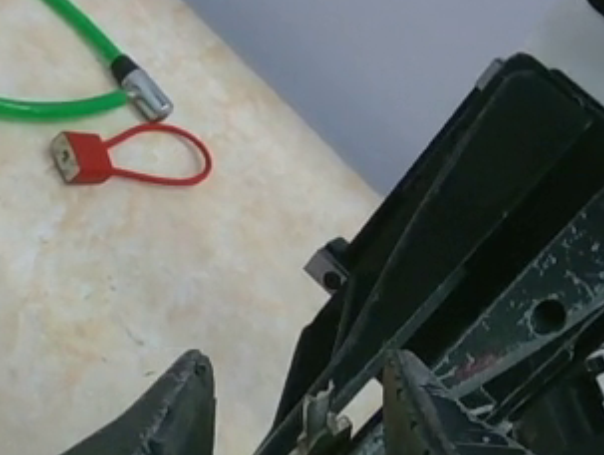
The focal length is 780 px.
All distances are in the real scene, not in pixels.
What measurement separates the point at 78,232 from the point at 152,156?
0.110 meters

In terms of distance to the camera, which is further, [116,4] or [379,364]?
[116,4]

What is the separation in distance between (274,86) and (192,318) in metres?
0.363

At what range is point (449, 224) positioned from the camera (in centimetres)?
18.8

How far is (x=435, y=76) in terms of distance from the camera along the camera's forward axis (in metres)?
0.754

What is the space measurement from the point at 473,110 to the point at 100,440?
13.8 centimetres

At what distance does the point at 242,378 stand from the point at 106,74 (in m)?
0.268

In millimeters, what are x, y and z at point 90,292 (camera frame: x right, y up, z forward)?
(-131, -40, 480)

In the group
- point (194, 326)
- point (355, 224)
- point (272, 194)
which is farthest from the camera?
point (355, 224)

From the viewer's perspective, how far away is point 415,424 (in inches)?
4.19

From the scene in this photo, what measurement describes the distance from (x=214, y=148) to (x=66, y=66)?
132 mm

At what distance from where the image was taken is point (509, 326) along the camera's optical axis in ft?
0.594

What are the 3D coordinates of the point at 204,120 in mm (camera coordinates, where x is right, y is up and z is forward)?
(-83, 90, 667)

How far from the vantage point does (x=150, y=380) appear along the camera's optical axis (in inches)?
18.48

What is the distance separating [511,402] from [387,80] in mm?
589

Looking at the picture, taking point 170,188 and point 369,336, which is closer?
point 369,336

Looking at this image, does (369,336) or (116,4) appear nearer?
(369,336)

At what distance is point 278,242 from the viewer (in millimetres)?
629

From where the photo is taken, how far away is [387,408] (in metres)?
0.131

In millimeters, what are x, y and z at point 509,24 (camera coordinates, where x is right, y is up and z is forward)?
(186, 181, 709)

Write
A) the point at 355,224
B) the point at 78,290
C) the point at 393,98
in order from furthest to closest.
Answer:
1. the point at 393,98
2. the point at 355,224
3. the point at 78,290

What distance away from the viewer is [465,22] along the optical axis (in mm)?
723

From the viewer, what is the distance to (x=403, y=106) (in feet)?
2.548
